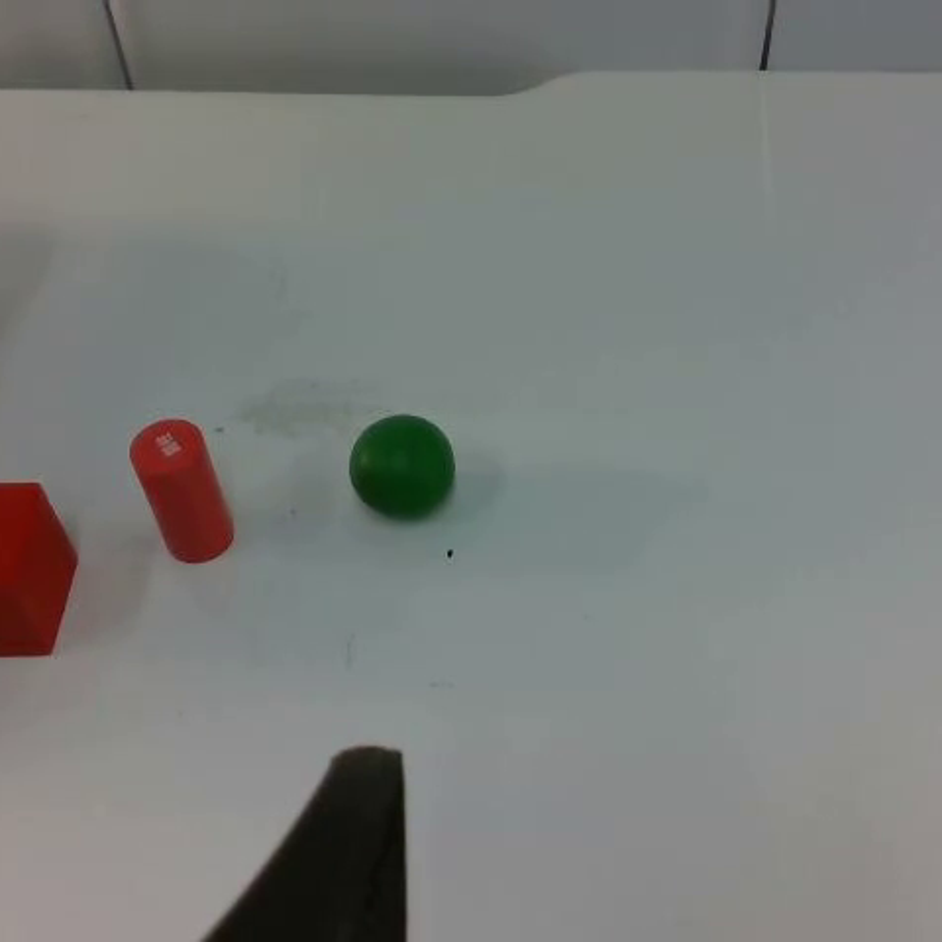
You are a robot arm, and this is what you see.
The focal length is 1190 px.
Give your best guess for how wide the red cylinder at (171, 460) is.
2.8 centimeters
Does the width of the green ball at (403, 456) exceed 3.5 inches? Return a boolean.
false
